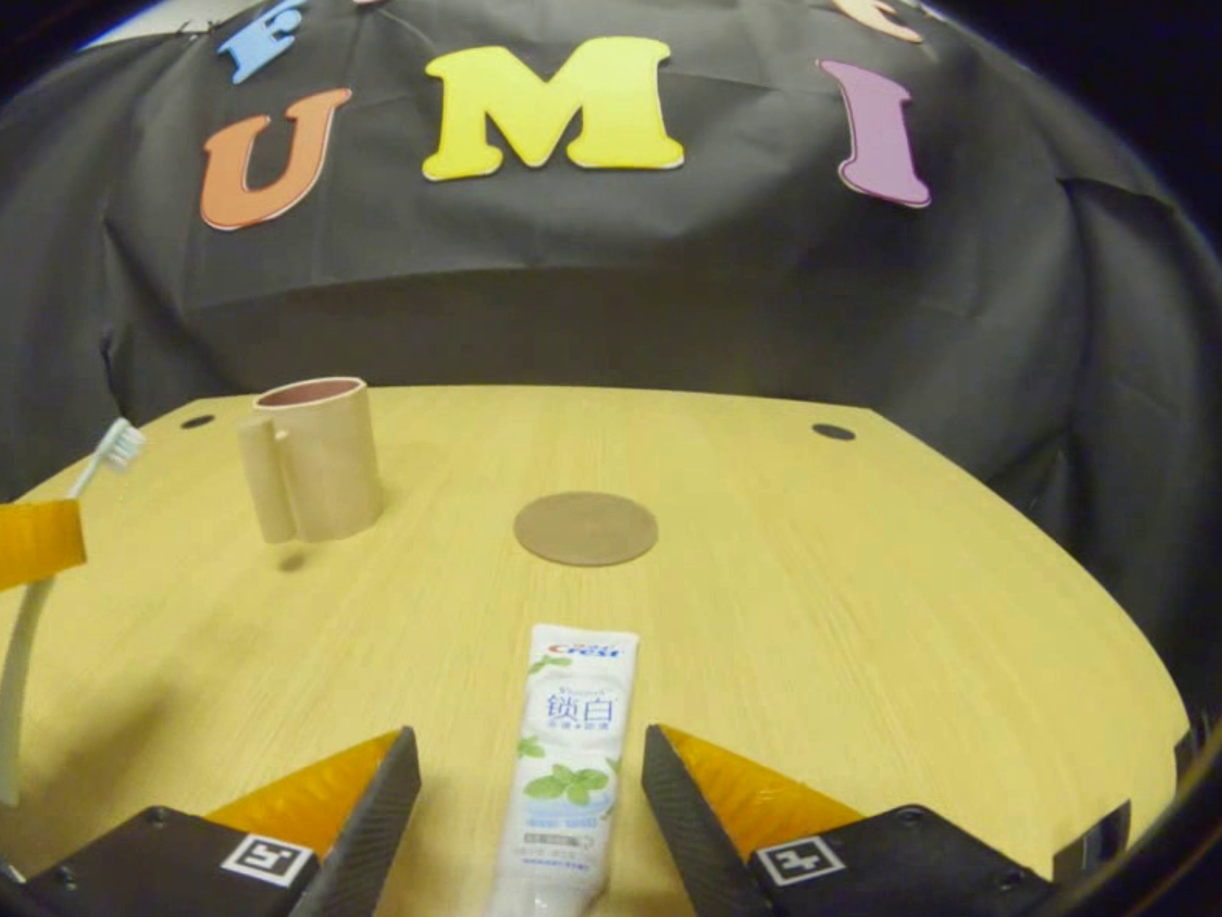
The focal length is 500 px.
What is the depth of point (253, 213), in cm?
55.6
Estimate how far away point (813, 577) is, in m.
0.263
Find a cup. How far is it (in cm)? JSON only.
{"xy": [312, 458], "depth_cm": 27.9}
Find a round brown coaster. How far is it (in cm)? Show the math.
Pixel: (583, 526)
Endpoints: (514, 529), (658, 529)
Apparent span = 658 - 514 = 144 px
Physical span ≈ 9.4 cm
Distance from the camera = focal length × physical span / apparent span = 500 × 9.4 / 144 = 32.6 cm
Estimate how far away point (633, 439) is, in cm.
47.0
